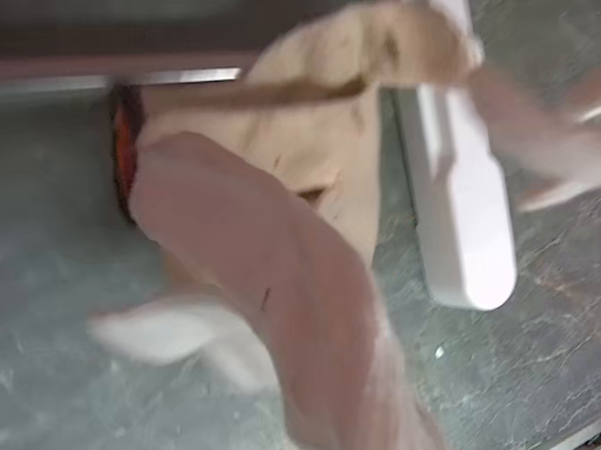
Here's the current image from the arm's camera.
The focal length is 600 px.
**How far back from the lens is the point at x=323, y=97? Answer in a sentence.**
The point at x=323, y=97 lies at roughly 252 millimetres from the camera.

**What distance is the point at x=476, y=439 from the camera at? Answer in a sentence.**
Along the camera's viewing axis, the point at x=476, y=439 is 333 millimetres out.

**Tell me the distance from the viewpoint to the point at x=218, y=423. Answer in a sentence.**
The image puts the point at x=218, y=423 at a depth of 301 millimetres.

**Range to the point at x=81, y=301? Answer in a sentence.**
The point at x=81, y=301 has a depth from the camera of 291 millimetres.

